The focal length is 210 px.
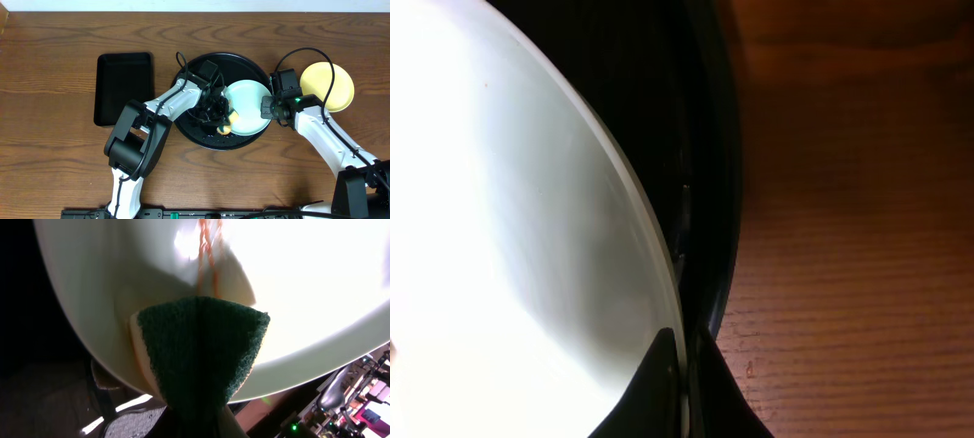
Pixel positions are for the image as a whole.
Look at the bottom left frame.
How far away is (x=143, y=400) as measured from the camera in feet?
0.38

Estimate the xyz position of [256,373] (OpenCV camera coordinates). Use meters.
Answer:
(0.044, 0.033, 0.146)

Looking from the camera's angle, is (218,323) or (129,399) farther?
(129,399)

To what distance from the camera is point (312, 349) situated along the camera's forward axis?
14.8 centimetres

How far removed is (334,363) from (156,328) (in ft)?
0.44

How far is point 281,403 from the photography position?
1.195 feet

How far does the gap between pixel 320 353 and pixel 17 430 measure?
17.2 cm

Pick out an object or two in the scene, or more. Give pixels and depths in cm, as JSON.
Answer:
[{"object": "sponge", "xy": [200, 347], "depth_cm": 6.9}]

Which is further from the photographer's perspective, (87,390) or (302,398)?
(302,398)

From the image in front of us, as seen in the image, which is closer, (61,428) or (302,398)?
(61,428)

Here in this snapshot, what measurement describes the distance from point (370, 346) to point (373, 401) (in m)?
2.53

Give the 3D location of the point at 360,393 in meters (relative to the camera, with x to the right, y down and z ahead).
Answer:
(1.671, 0.663, 2.038)

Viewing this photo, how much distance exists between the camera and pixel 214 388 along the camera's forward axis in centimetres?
6.8

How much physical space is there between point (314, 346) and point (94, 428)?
0.15m

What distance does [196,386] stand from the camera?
2.68 inches

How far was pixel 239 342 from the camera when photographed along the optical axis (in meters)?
0.07

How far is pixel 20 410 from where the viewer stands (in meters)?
0.07

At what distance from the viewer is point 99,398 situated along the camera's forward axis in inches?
3.70
